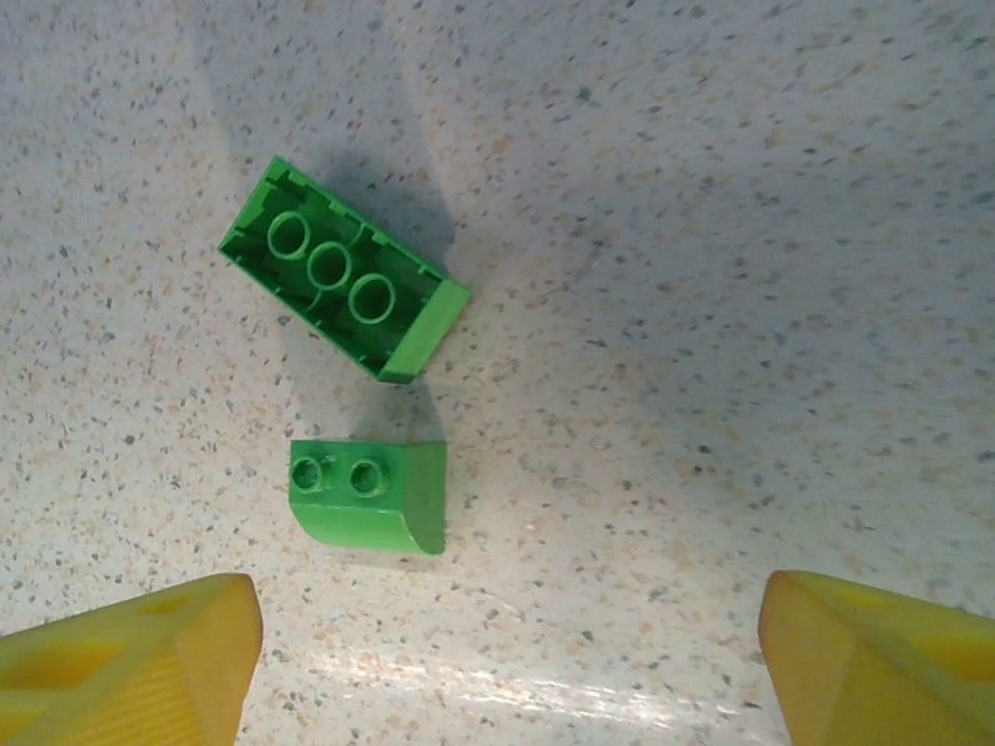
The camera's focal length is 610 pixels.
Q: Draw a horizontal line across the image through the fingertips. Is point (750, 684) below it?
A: Yes.
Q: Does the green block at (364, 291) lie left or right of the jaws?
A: It's left for the green block at (364, 291).
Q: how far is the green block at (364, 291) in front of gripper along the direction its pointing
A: Still 3.4 in.
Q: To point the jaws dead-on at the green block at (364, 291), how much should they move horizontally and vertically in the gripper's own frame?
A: Go 1.5 in left and 0.8 in up.
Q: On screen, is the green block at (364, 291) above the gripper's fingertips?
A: Yes.
